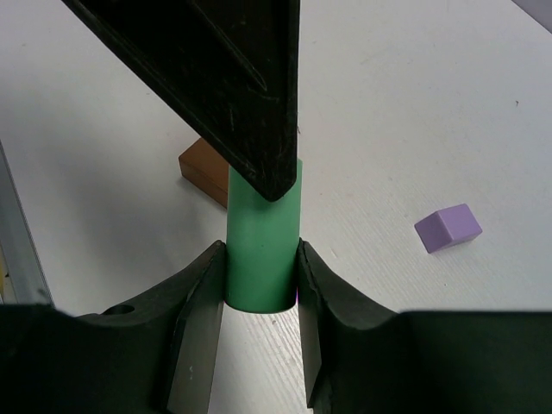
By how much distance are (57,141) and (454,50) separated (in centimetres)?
47.9

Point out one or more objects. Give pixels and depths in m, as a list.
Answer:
- brown block [203,172]: 0.275 m
- green block [263,234]: 0.124 m
- lilac block [447,228]: 0.289 m

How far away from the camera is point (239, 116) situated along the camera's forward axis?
10.6 centimetres

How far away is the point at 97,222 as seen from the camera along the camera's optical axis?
27.3cm

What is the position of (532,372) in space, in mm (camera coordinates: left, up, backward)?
(-24, -15, -31)

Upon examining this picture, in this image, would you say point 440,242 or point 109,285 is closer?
point 109,285

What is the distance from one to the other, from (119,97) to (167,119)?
55mm

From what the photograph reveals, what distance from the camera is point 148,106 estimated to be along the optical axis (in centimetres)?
33.2

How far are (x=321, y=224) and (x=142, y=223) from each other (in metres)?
0.152

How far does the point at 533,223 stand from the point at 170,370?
385 mm

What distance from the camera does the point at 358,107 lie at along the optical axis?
37.1 cm

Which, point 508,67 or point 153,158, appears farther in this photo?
point 508,67

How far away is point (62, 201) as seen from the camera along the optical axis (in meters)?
0.276

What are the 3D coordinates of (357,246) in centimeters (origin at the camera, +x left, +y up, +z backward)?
(-7.1, -3.0, -29.6)

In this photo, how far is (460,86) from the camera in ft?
1.346

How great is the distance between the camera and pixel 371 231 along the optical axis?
0.999 feet

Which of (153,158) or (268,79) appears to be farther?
(153,158)

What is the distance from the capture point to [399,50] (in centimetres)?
42.5
